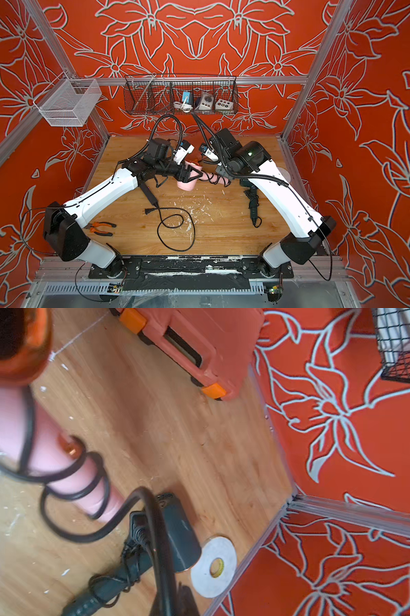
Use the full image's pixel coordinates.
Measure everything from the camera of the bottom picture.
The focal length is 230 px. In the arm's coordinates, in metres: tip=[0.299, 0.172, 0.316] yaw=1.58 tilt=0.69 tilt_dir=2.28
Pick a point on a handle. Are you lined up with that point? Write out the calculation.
Handle: pixel (72, 481)
Going straight down, the gripper lands at: (69, 495)
Error right in the image ≈ -0.024 m
Error up in the image ≈ 0.038 m
Image right, in the arm's axes = (cos(yaw), sin(yaw)) = (cos(1.58), sin(1.58)) = (-0.009, 1.000)
Image up, in the arm's axes = (-sin(yaw), cos(yaw)) = (-1.000, -0.009)
Move = error right × image right + error up × image up = -0.024 × (-0.009, 1.000) + 0.038 × (-1.000, -0.009) = (-0.038, -0.024) m
Target = tip + move = (0.299, 0.172) + (-0.038, -0.024) = (0.261, 0.148) m
Distance to move = √((-0.038)² + (-0.024)²) = 0.045 m
Lined up (within 0.02 m)? 0.045 ≥ 0.02, so no
